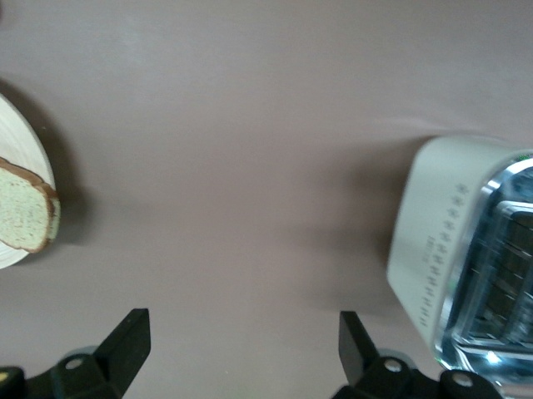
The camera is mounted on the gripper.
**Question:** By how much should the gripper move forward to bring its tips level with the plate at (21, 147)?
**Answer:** 286 mm

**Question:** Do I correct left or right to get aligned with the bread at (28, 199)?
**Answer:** left

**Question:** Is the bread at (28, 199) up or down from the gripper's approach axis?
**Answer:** up

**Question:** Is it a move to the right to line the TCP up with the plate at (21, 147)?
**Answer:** no

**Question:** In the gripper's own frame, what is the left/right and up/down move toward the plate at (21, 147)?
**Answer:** left 322 mm / up 100 mm

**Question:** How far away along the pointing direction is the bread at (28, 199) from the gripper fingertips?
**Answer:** 276 mm

